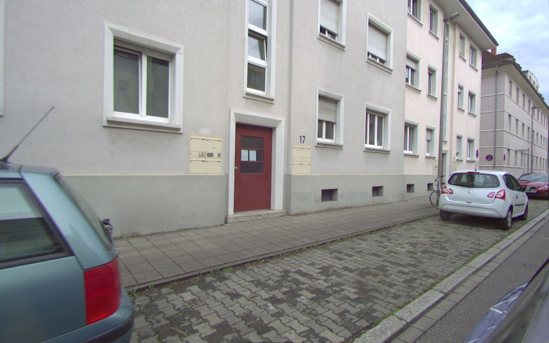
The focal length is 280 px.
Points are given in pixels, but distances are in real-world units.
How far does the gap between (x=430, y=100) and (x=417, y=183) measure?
14.1ft

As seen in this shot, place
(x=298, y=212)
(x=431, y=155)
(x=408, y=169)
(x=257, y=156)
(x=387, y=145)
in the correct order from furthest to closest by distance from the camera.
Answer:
(x=431, y=155) → (x=408, y=169) → (x=387, y=145) → (x=257, y=156) → (x=298, y=212)

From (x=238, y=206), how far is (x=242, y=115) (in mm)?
2117

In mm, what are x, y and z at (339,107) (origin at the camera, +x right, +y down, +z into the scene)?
(2211, -1908, 9180)

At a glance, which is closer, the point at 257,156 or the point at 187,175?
the point at 187,175

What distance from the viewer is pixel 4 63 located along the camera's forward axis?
3983 millimetres

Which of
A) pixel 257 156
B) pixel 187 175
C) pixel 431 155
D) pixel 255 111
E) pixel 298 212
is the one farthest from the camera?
pixel 431 155

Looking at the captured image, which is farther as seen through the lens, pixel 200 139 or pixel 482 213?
pixel 482 213

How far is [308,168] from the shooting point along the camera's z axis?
817cm

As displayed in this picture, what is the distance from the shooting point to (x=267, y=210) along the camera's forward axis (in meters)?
7.40

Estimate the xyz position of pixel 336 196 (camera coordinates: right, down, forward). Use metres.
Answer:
(2.10, 0.86, 9.03)

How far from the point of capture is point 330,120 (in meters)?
9.04

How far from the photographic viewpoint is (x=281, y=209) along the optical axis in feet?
25.0

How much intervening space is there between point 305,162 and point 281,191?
115 cm

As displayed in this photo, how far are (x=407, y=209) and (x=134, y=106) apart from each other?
853 cm

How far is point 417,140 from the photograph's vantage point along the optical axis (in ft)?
45.6

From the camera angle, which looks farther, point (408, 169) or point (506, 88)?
point (506, 88)

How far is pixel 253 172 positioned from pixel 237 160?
208 centimetres

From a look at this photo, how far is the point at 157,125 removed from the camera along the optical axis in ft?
17.5

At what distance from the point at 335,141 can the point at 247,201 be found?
150 inches

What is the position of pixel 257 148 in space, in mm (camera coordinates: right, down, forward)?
(-408, -584, 8802)

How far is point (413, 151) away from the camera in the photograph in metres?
13.9

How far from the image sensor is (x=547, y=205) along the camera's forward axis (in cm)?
1246
